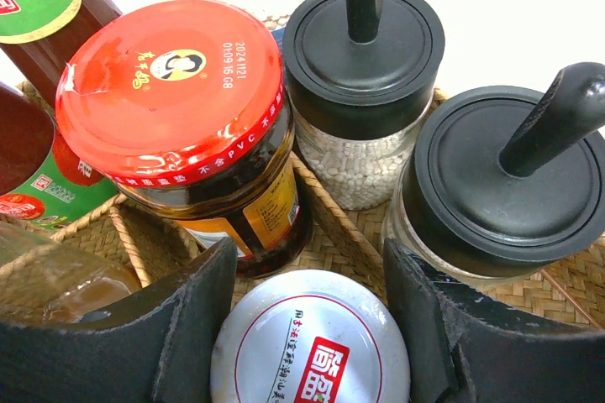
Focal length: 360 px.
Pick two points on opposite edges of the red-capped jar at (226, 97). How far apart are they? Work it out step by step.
Real size ≈ 6.4 cm
Endpoints: (149, 206), (271, 34)
Apparent size = sqrt((271 - 149)^2 + (206 - 34)^2) = 211 px
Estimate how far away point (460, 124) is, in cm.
12.0
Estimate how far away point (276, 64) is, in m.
0.103
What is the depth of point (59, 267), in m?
0.169
